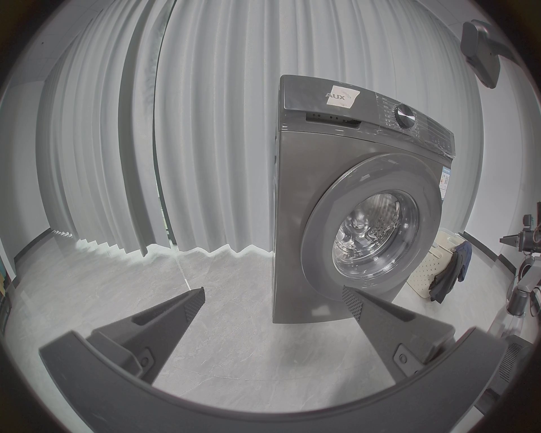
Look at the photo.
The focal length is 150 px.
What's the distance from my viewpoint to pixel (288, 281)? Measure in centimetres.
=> 42.4 cm
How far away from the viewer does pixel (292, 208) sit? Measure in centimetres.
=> 33.2 cm
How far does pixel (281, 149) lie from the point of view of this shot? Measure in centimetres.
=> 28.1 cm
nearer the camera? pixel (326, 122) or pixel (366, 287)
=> pixel (326, 122)
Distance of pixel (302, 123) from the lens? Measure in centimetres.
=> 25.6 cm
